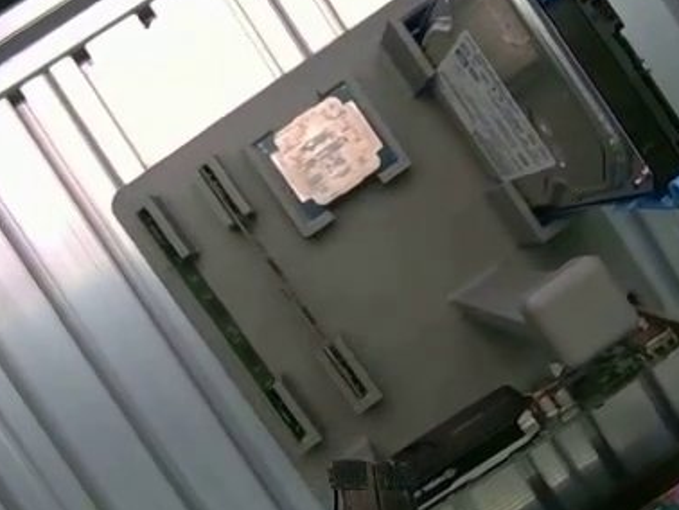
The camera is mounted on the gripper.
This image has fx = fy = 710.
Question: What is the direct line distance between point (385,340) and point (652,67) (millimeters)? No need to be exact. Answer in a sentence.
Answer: My estimate is 204 millimeters.

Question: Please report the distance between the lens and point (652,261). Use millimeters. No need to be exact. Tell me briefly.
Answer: 378 millimeters from the camera.

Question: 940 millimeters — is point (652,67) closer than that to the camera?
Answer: yes

